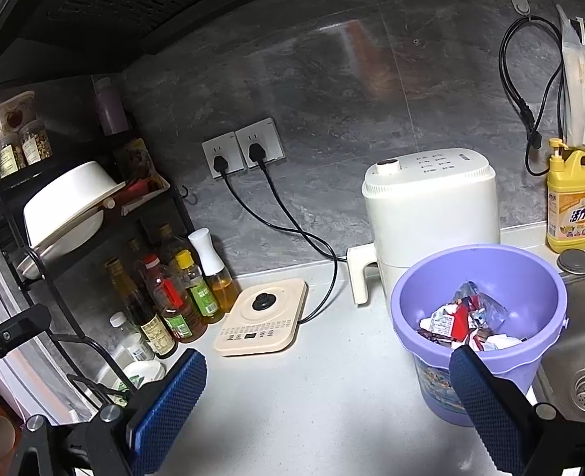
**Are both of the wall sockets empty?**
No, both have black plugs in them.

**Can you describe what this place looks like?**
This is a kitchen counter with a pale top against a dark grey, marbled wall. Bottles and a black rack stand on the left, with a flat beige appliance beside them. A white appliance with a handle and a purple bucket are on the right, next to a metal sink.

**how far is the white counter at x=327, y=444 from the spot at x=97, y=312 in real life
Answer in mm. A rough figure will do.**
573 millimeters

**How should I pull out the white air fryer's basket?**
Grip its front handle and pull straight out.

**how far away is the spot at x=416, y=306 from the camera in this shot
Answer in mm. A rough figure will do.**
349 millimeters

